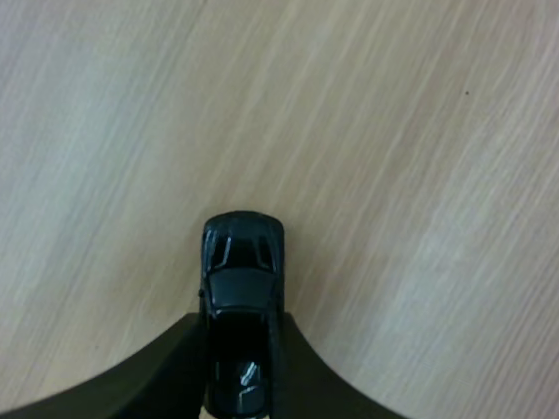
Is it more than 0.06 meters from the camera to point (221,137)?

yes

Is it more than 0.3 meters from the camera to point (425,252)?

no

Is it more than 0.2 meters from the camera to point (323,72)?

no

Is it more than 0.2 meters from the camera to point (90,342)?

no

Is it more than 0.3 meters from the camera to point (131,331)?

no

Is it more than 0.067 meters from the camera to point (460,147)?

yes

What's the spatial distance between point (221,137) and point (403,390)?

0.115 meters

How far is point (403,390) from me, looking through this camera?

0.142 meters

